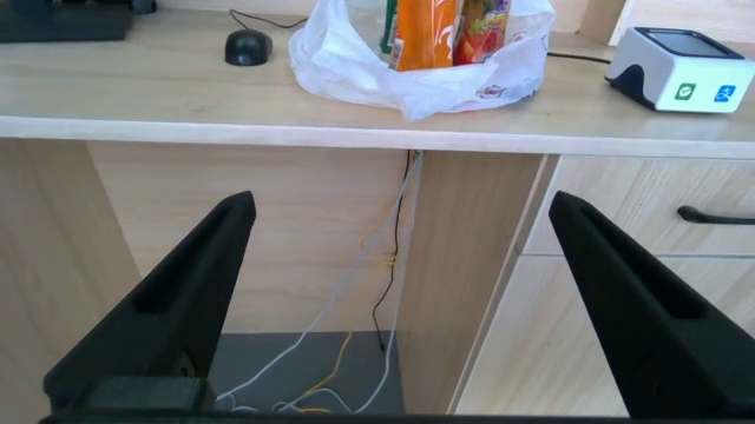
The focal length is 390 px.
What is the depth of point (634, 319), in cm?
8.9
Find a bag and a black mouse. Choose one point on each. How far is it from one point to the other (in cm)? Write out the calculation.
Bag: pixel (342, 71), depth ≈ 31.5 cm
Black mouse: pixel (248, 42), depth ≈ 46.1 cm
Gap across the image ≈ 15.8 cm
Depth gap = 46.1 - 31.5 = 14.6 cm
Straight-line distance = sqrt(gap across the image^2 + depth gap^2) = sqrt(15.8^2 + 14.6^2) = 21.5 cm
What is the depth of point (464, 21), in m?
0.449
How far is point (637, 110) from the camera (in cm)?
42.7
